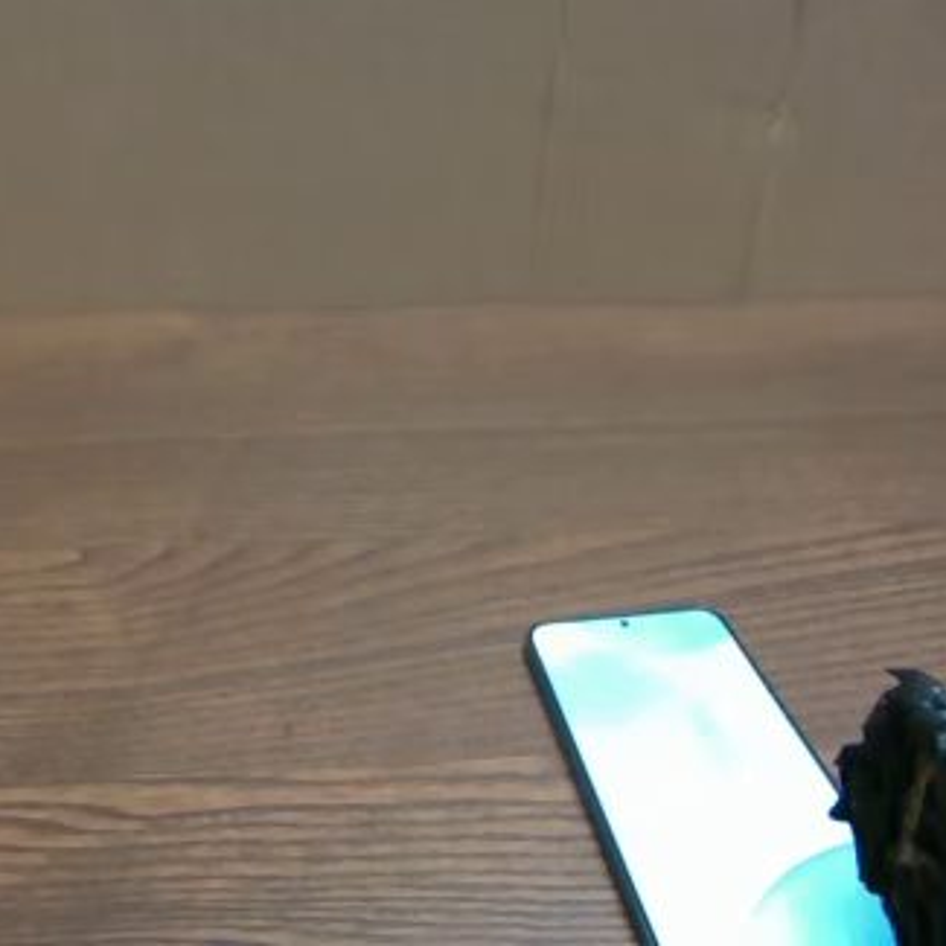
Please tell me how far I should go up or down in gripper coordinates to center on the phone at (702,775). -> down 155 millimetres
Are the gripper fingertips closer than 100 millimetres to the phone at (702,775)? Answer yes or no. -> no
